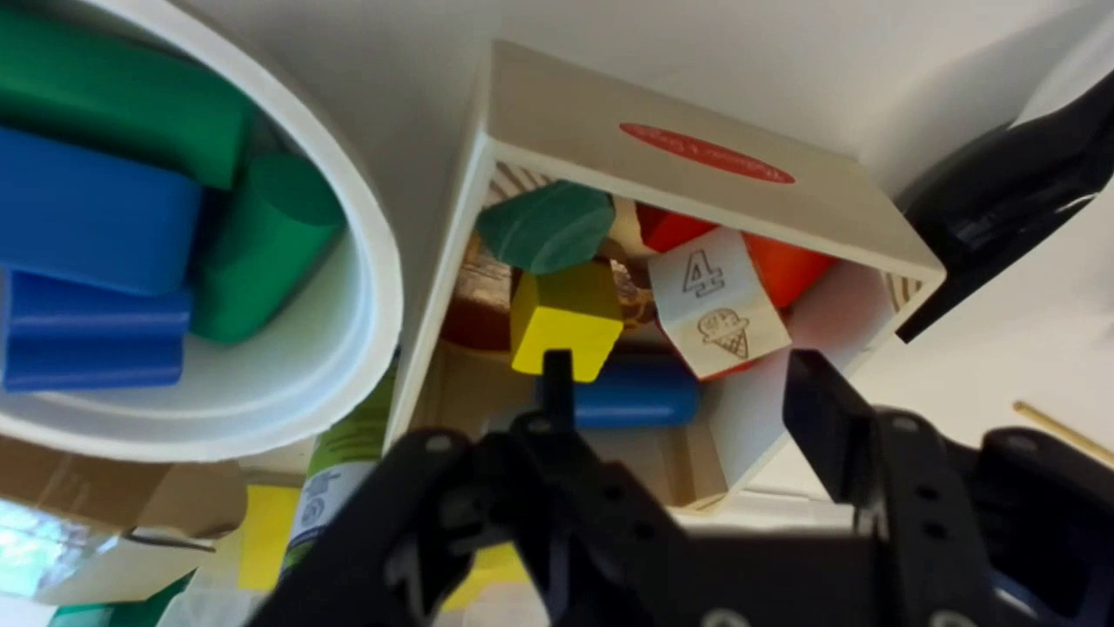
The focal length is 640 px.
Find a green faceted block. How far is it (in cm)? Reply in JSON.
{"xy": [547, 228], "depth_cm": 17.0}
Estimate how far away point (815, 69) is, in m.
0.190
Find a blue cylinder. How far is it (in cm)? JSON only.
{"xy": [640, 392], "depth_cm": 23.4}
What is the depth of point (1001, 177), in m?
0.199
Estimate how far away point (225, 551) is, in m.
0.301
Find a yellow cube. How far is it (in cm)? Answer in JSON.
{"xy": [566, 334], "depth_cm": 19.4}
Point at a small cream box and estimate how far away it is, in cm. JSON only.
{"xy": [557, 113], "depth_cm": 15.4}
